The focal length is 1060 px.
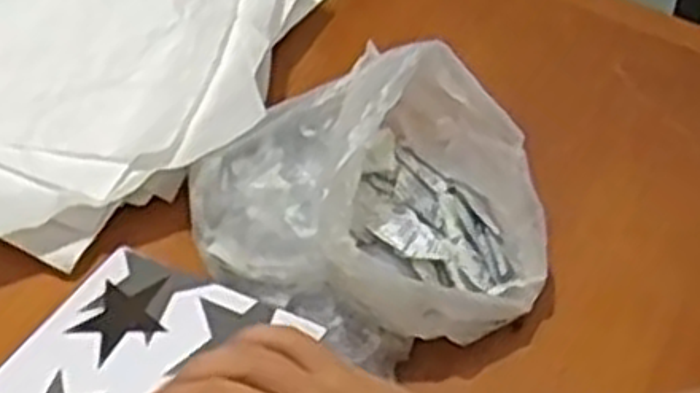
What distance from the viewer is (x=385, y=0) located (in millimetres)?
818

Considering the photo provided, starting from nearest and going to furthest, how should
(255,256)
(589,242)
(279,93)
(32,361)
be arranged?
(32,361)
(255,256)
(589,242)
(279,93)

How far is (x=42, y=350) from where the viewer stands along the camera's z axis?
52.4 cm

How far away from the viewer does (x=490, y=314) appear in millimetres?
600

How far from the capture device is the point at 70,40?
749 mm

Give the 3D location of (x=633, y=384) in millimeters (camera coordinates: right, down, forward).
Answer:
(173, 114, 629)

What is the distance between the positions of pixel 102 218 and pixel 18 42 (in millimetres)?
162

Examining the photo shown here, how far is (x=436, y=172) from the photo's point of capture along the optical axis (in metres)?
0.644

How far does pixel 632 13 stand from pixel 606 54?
0.146ft

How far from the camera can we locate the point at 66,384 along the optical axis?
1.647ft

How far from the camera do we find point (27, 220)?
2.167ft

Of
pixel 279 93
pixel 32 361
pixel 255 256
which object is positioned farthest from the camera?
pixel 279 93

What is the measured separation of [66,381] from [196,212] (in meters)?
0.167

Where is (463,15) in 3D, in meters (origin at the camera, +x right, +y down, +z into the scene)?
(0.087, -0.138, 0.809)

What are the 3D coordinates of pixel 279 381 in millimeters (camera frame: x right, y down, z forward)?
(-28, 75, 427)

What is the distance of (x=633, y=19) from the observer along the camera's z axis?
2.602 feet

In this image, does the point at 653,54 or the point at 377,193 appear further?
the point at 653,54

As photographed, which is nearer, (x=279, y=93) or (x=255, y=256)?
(x=255, y=256)

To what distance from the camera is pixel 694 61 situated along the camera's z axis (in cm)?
76.6

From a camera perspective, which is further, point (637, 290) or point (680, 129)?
point (680, 129)

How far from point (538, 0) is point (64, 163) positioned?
1.208ft

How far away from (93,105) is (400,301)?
248 millimetres

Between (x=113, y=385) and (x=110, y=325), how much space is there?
0.037 meters
